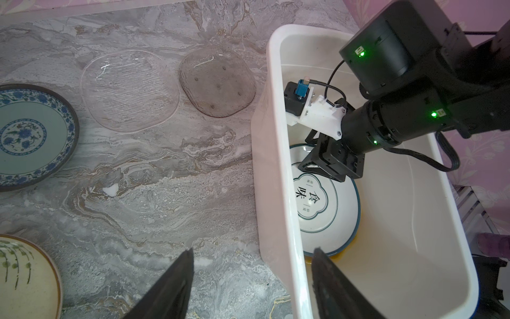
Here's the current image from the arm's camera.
**Question:** The smoky plate seen at (217, 83): nearer than 80 cm to the end effector's fingertips?
**Answer:** yes

